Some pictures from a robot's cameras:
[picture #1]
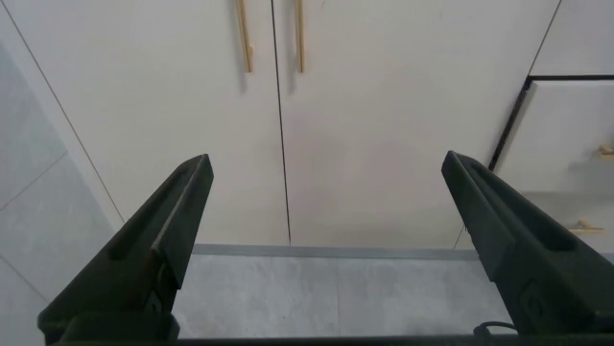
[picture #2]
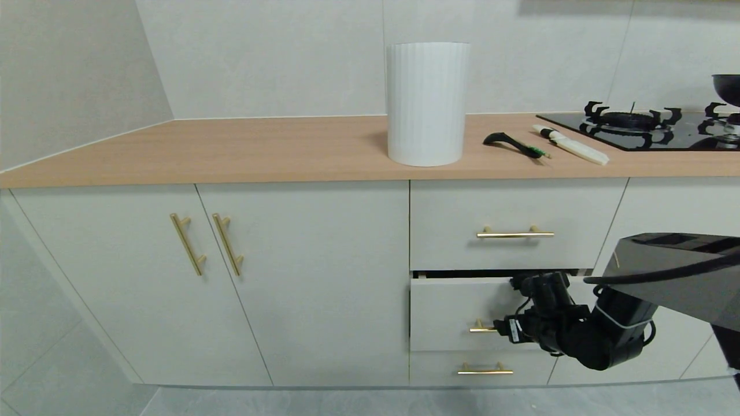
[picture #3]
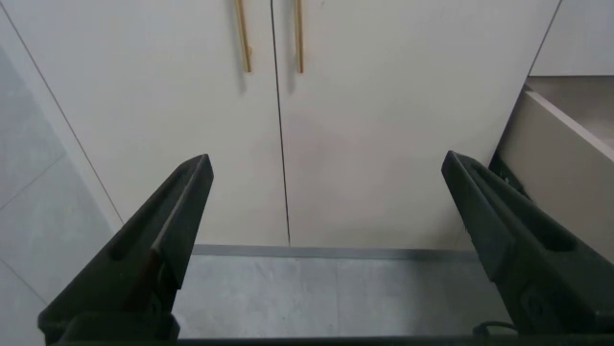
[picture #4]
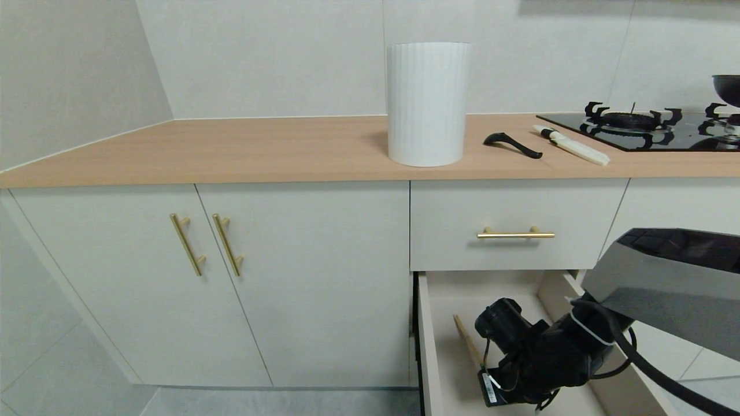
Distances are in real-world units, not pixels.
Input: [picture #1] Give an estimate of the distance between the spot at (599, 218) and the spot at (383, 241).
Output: Best guess: 17.9 in.
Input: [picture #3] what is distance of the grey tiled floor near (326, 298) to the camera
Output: 29.0 in from the camera.
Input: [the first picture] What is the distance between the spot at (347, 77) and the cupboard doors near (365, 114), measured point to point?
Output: My estimate is 2.8 in.
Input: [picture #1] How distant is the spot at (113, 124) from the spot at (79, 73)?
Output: Looks like 3.7 in.
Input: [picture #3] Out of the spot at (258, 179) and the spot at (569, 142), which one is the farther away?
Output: The spot at (258, 179).
